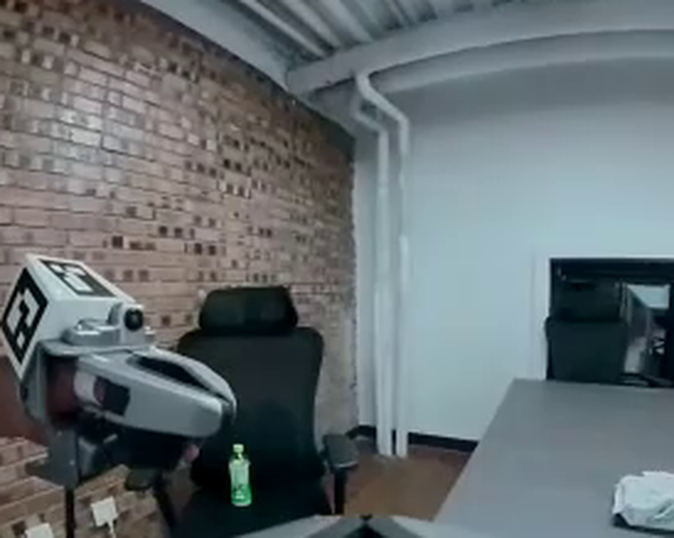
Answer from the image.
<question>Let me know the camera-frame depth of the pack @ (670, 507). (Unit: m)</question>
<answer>around 0.36 m</answer>
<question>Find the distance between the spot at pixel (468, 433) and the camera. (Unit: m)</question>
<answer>around 2.18 m</answer>
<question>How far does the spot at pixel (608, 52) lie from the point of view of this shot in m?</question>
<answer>around 1.48 m</answer>
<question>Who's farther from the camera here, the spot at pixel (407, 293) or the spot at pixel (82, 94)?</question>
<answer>the spot at pixel (407, 293)</answer>
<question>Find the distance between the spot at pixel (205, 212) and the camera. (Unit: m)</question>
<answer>around 1.59 m</answer>
